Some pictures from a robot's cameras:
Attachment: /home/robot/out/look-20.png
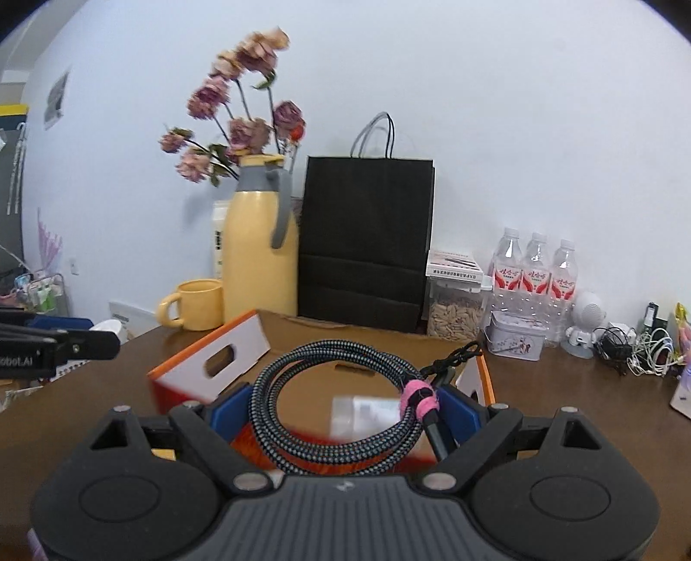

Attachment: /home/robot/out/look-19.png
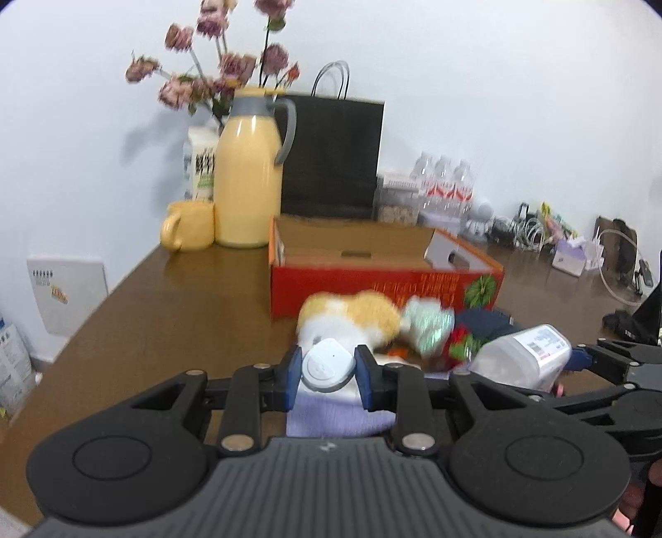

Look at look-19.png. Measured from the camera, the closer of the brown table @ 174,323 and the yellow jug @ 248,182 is the brown table.
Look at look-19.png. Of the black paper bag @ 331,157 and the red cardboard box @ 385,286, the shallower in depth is the red cardboard box.
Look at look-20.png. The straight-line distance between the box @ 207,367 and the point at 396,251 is 37.2 centimeters.
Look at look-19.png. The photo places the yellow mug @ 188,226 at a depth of 52.7 centimeters.
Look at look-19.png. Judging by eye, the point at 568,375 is 29.0 centimeters from the camera.
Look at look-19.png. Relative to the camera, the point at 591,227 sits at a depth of 96.5 centimeters.
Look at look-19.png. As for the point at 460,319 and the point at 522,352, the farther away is the point at 460,319.
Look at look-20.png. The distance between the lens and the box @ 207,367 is 37.4 centimeters.
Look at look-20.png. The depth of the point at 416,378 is 14.0 centimeters.
